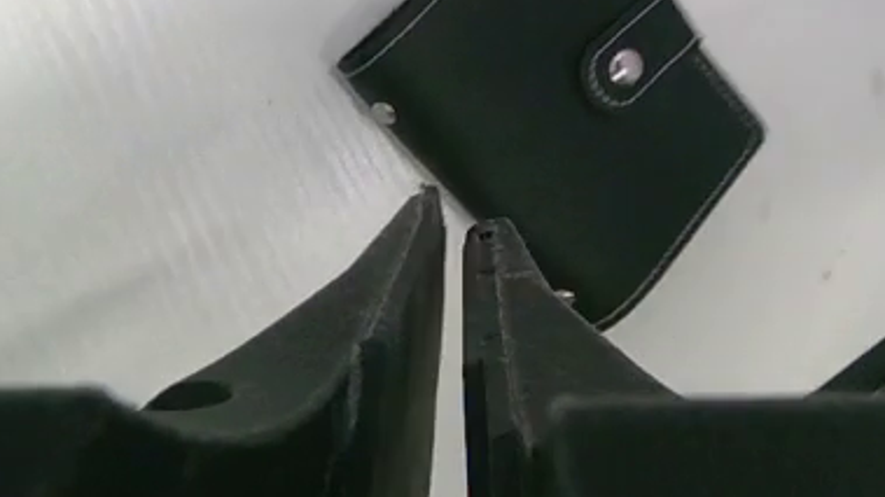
the card holder at (545,75) distance along gripper axis (m):
0.081
L/R of the card holder at (545,75) w.r.t. gripper:
right
